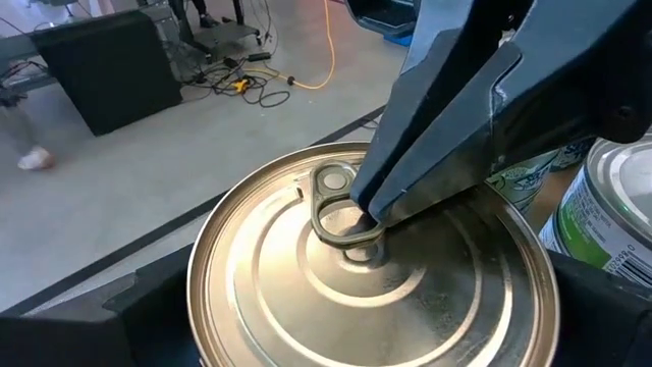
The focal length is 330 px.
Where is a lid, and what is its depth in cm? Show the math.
Pixel: (435, 297)
Opposite edges: (193, 254), (546, 254)
Size in the image = 546 - 193 = 353 px
Real size ~ 9.1 cm
Depth = focal length * real size / size in the image = 330 * 9.1 / 353 = 8.5 cm
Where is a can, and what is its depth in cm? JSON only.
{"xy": [596, 229], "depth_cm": 12.1}
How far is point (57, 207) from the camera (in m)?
1.642
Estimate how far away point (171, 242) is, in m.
1.442
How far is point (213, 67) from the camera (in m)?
2.730
